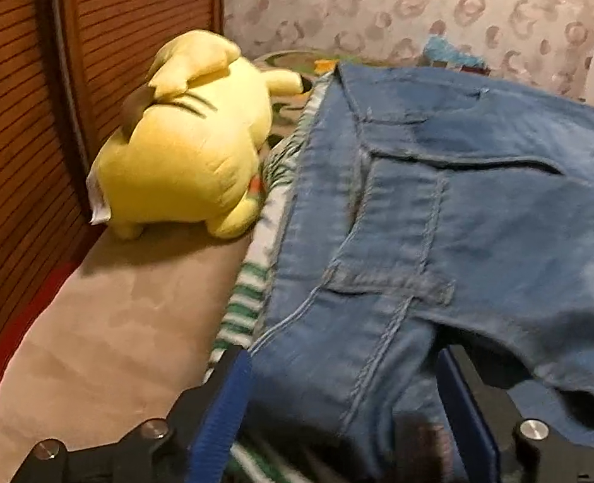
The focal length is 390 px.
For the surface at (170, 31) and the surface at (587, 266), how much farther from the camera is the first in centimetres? Approximately 61.3cm
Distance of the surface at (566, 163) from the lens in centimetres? Approximately 26.3cm
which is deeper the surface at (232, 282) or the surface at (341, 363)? The surface at (232, 282)
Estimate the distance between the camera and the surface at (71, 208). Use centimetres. Approximately 60.9cm
